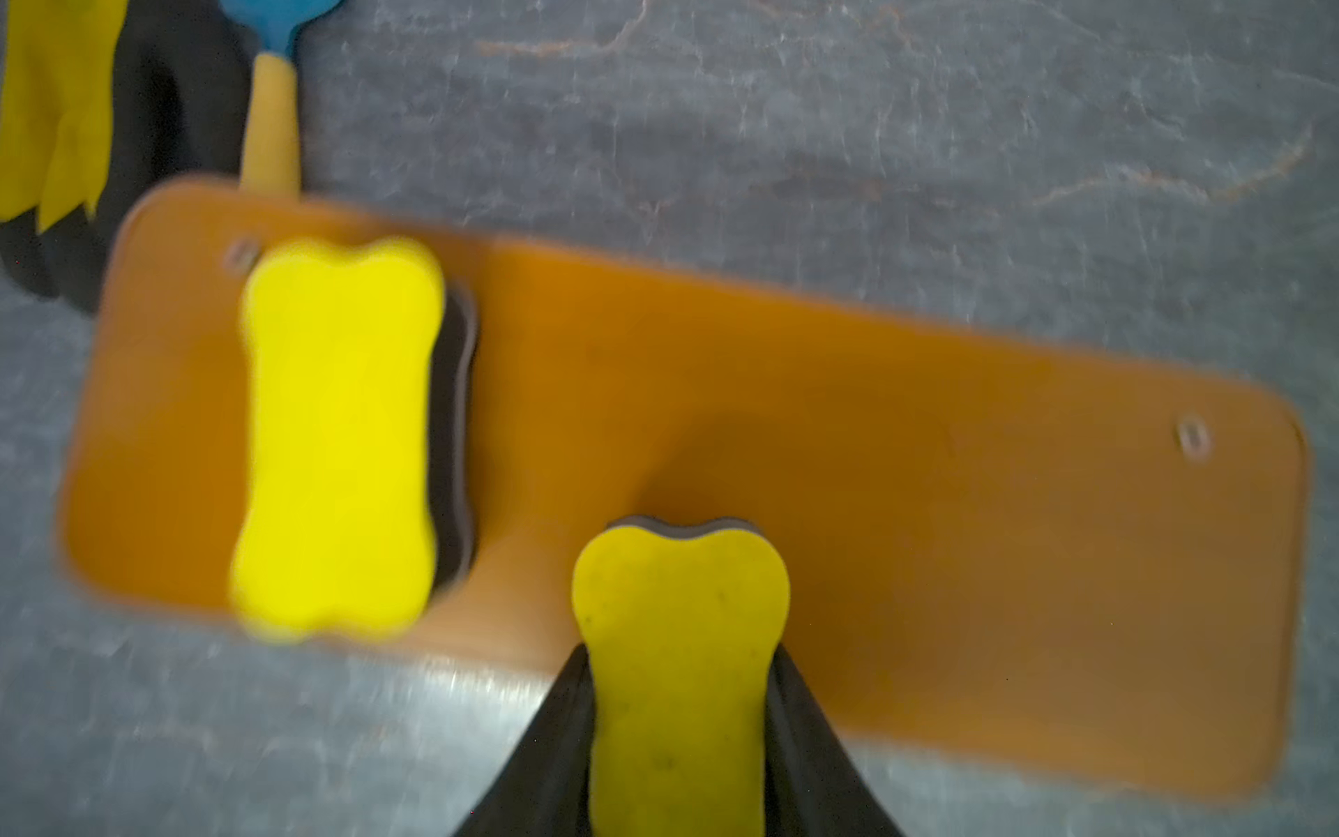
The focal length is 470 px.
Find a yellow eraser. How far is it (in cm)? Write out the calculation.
Pixel: (341, 312)
Edge pixels: (249, 437), (426, 443)
Apparent size = sqrt((426 - 249)^2 + (443 - 437)^2) = 177 px
Actual size: about 3.6 cm
Depth = focal length * actual size / apparent size = 470 * 3.6 / 177 = 9.6 cm
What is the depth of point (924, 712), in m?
0.113
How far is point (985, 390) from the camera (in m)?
0.117
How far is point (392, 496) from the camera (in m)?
0.094
